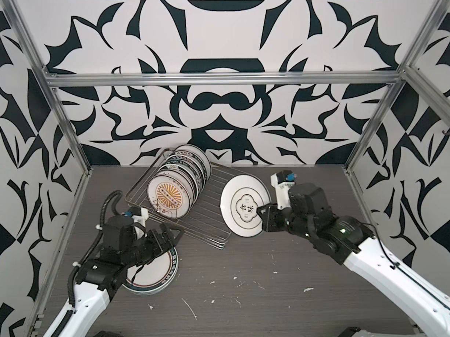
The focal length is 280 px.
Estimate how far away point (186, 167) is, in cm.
99.4
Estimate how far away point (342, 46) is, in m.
0.883
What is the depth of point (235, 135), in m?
1.148
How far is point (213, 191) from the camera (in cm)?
111.7
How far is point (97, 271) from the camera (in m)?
0.555
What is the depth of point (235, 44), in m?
0.873
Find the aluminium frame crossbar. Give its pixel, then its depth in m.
(51, 78), 0.931 m
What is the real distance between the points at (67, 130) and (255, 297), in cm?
93.2
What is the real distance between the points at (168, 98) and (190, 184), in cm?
33.0
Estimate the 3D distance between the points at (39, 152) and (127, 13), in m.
0.532
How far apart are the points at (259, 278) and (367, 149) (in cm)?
72.4
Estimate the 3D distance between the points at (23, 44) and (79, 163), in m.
0.490
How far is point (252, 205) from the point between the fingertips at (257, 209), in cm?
2.0
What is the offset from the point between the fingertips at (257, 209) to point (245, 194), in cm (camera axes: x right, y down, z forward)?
-3.1, -4.3, 2.3
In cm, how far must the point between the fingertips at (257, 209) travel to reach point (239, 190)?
8.2
